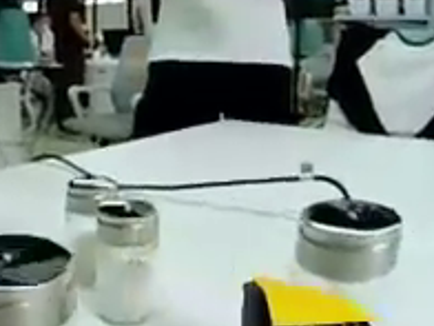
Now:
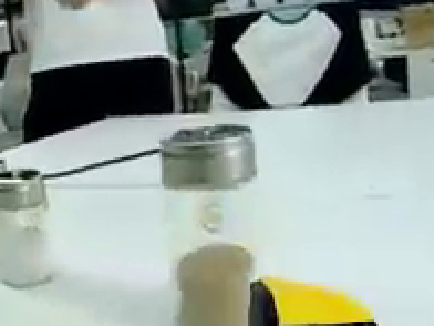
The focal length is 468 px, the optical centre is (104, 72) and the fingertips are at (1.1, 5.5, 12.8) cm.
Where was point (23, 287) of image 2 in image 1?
[118, 324]
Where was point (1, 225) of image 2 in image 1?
[104, 255]
